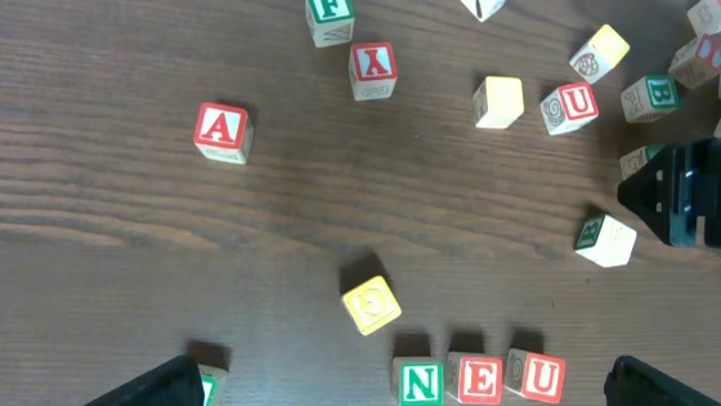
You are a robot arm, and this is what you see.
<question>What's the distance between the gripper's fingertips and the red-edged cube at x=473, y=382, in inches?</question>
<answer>approximately 8.1 in</answer>
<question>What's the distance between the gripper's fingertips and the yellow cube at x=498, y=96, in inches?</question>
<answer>approximately 10.9 in</answer>
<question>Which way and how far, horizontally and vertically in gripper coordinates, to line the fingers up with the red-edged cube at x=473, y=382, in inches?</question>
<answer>1.9 in to the right; 5.7 in down</answer>
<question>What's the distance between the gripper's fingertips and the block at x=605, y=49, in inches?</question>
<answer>approximately 14.2 in</answer>
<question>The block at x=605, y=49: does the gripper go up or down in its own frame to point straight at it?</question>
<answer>up</answer>
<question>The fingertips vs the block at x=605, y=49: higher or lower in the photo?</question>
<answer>lower</answer>
